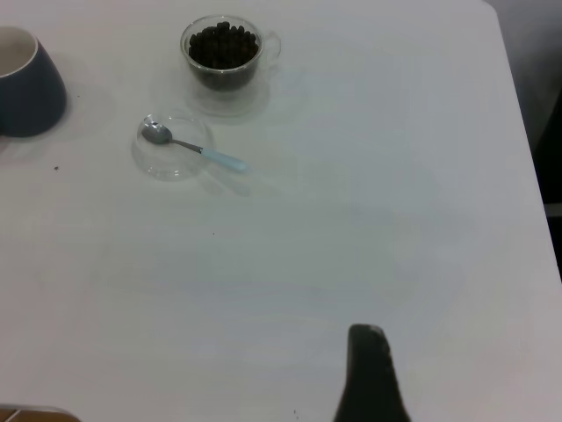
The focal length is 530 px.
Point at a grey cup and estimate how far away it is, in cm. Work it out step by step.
Location: (26, 84)
Edge pixels: (33, 35), (33, 135)
Span in the image = 135 - 35 = 100 px
Real span ≈ 10.1 cm
Depth = focal length × real span / span in the image = 530 × 10.1 / 100 = 53.5 cm
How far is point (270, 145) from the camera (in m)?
0.586
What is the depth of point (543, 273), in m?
0.511
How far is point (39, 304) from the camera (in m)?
0.485
